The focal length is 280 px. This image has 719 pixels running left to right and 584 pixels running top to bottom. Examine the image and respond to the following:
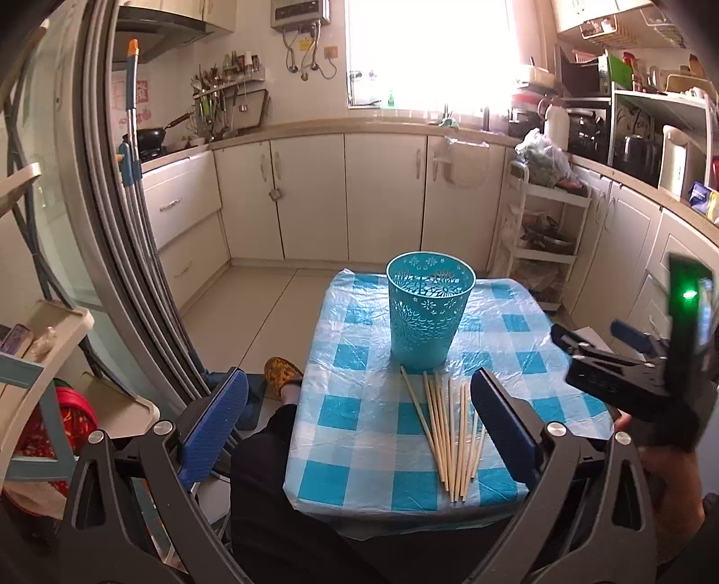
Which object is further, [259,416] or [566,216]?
[566,216]

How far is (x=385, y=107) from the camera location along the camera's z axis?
146.0 cm

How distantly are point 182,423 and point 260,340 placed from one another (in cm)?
109.5

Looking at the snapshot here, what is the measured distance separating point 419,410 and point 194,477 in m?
0.356

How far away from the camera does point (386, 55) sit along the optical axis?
4.137 feet

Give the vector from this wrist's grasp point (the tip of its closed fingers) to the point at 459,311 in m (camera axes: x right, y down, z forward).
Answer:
(0.142, -0.008, 0.238)

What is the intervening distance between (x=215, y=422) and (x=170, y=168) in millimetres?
1253

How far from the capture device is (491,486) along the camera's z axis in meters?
0.253

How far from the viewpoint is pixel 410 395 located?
0.396m

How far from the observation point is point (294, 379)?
32.51 inches

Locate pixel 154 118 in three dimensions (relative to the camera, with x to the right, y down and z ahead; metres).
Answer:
(-1.328, -1.138, 1.163)

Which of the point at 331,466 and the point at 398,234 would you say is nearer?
the point at 331,466

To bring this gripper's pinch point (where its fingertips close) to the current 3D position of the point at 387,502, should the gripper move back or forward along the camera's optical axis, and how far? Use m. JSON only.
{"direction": "forward", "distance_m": 0.124}

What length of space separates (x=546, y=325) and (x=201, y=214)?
1473mm

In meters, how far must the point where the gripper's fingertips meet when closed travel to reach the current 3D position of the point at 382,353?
0.350

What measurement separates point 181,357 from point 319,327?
269mm

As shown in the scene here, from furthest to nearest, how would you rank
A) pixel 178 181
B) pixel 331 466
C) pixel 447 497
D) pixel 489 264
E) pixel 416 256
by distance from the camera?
pixel 489 264 → pixel 178 181 → pixel 416 256 → pixel 331 466 → pixel 447 497

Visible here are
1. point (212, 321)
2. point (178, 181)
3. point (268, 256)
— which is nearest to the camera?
point (178, 181)

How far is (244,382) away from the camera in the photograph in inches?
4.30

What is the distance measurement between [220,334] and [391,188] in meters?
1.025

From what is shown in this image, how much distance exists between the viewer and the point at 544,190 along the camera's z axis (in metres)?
0.835

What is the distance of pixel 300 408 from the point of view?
14.80 inches

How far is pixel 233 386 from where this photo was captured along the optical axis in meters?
0.099

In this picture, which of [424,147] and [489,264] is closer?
[424,147]

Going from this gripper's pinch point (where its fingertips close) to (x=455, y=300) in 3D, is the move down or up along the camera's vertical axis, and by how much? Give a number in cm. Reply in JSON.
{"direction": "up", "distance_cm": 2.4}

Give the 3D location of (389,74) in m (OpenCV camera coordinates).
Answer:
(0.200, -1.370, 1.333)

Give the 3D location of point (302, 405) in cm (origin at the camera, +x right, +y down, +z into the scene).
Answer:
(-8.1, 16.8, 37.8)
